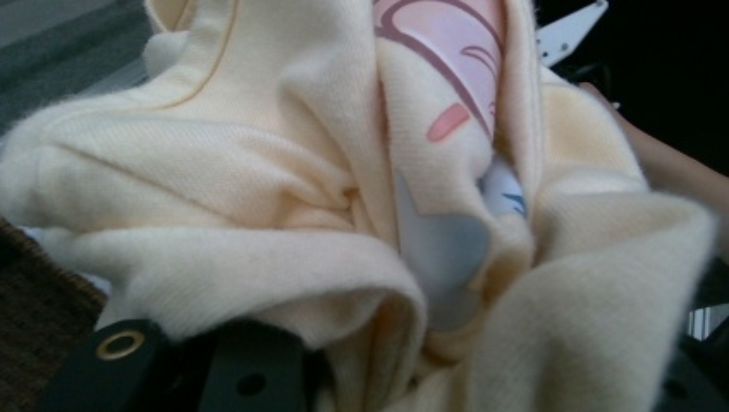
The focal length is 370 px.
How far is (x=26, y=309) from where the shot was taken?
31.2 centimetres

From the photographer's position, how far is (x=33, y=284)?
1.052 feet
